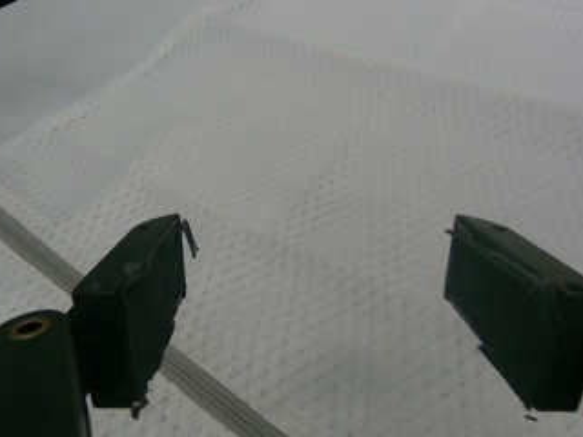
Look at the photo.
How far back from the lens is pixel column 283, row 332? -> 16.9 centimeters
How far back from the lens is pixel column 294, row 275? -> 18.6 centimeters
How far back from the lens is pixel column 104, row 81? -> 31.3 centimeters
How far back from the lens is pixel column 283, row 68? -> 29.9 centimeters
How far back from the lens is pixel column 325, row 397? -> 15.1 centimeters
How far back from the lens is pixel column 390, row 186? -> 21.7 centimeters
